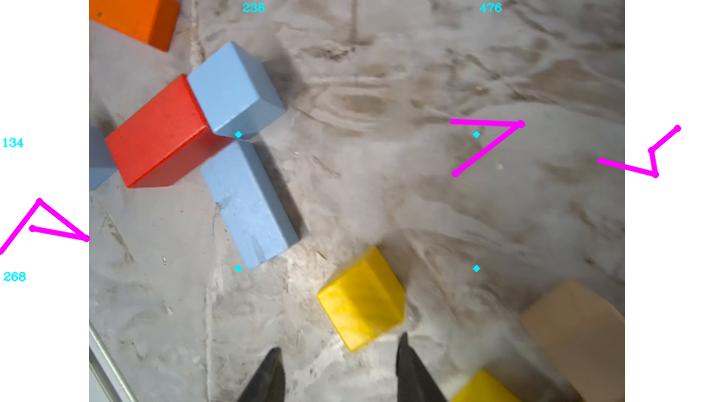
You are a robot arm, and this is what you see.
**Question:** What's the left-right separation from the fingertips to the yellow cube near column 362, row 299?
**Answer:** right by 0.008m

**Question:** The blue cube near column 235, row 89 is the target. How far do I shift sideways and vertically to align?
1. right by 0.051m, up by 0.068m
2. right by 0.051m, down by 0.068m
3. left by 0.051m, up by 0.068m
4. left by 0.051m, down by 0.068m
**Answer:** 3

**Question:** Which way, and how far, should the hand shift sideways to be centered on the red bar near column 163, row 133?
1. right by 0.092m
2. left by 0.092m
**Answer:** 2

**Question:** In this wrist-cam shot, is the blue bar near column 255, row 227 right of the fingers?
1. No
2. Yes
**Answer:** 1

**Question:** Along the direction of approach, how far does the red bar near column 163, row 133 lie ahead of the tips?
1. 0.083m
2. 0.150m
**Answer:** 1

